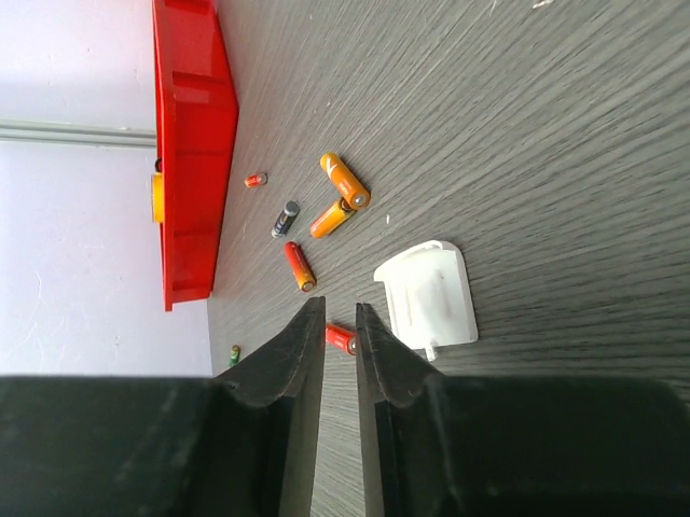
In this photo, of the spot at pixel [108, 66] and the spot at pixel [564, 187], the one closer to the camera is the spot at pixel [564, 187].
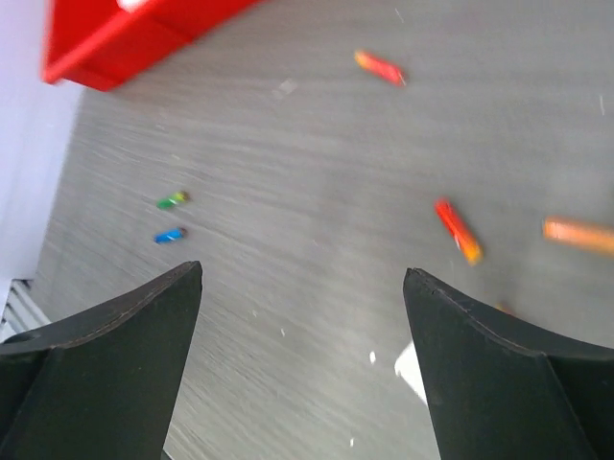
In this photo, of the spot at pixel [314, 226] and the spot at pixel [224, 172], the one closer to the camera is the spot at pixel [314, 226].
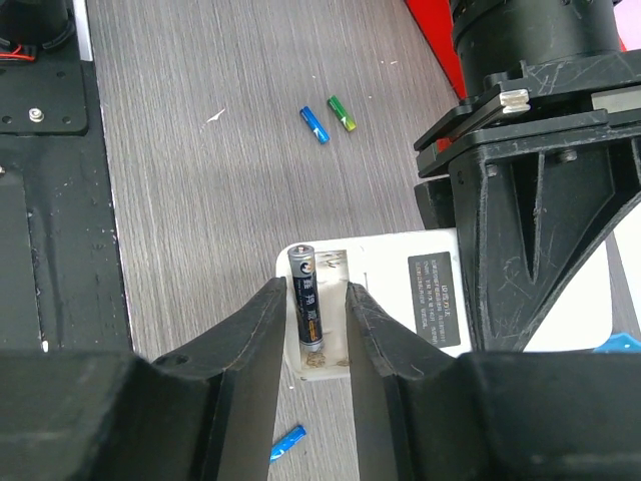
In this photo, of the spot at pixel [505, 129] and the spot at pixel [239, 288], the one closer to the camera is the spot at pixel [505, 129].
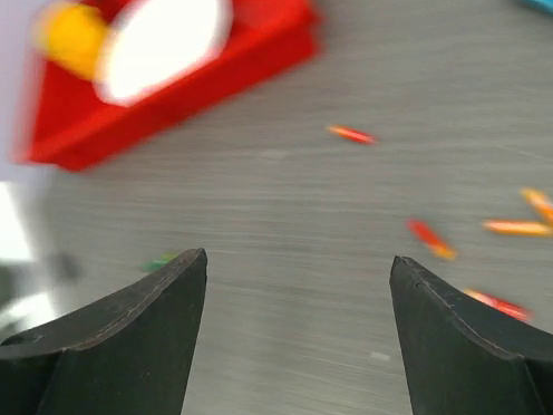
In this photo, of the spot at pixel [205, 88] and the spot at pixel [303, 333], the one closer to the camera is the spot at pixel [303, 333].
